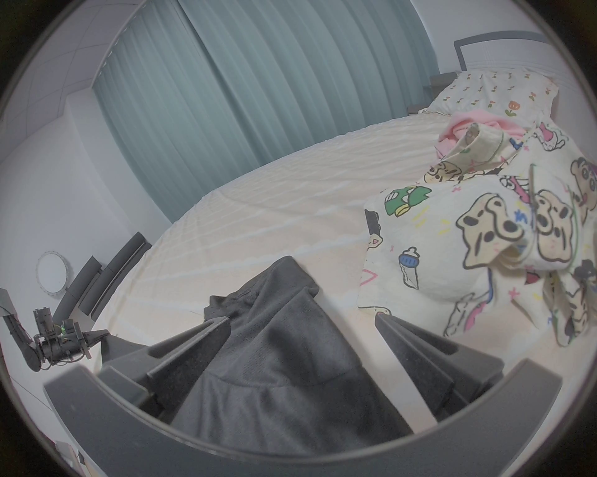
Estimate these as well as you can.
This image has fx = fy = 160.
- Can you tell how far the point at (234,320) is from the camera? I need it in m.
- About 0.15 m.
- ok so the point at (250,137) and the point at (210,176), which one is further away from the camera in this shot
- The point at (210,176).
- Quick check: how far is the point at (210,176) from the point at (410,309)? I need it in m.
- About 1.86 m.
